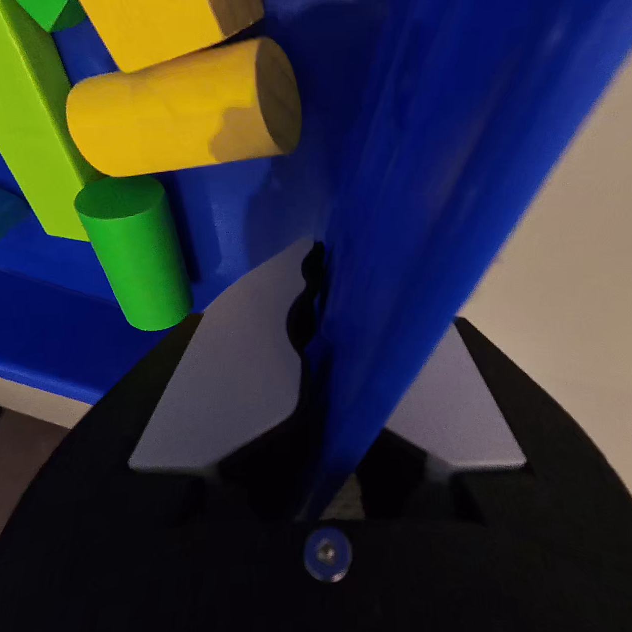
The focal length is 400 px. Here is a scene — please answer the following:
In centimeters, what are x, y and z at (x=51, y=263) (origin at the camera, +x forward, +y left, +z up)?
(21.1, 13.5, 2.9)

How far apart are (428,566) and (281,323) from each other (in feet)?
0.18

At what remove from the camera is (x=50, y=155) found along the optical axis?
0.14m

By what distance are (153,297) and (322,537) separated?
13.4 cm

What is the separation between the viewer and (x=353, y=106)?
0.12 metres

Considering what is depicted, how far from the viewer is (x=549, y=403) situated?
0.247 ft

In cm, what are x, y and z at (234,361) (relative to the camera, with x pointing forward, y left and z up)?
(8.6, 1.7, -0.9)

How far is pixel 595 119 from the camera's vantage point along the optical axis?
0.347ft

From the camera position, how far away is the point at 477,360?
0.08 m

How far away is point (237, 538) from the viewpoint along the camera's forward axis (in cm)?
5.6

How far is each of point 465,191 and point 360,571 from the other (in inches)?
1.83

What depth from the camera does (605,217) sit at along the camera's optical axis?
0.13m

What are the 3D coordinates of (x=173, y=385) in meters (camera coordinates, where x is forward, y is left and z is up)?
(0.082, 0.027, -0.013)

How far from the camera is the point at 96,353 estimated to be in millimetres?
211

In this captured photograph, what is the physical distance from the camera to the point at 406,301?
49 mm
